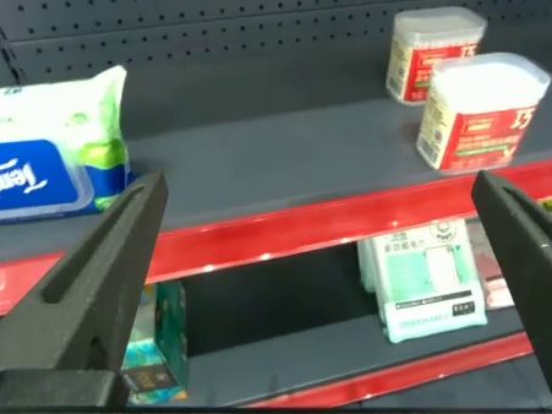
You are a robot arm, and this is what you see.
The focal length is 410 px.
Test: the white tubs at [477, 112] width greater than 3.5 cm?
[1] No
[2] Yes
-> 2
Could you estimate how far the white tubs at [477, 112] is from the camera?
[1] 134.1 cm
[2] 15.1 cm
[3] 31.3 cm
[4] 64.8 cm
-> 3
